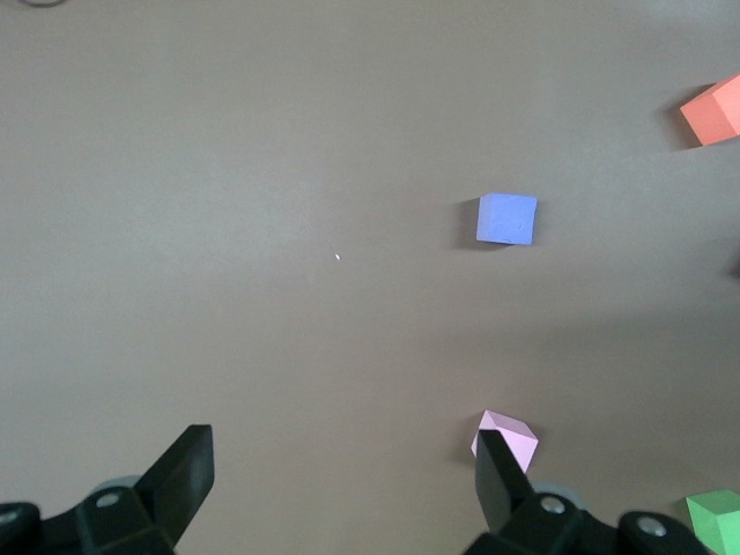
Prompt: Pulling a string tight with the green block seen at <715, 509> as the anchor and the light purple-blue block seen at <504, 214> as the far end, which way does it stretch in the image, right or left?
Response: left

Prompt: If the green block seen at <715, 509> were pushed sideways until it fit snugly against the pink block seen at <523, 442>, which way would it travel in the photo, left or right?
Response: left

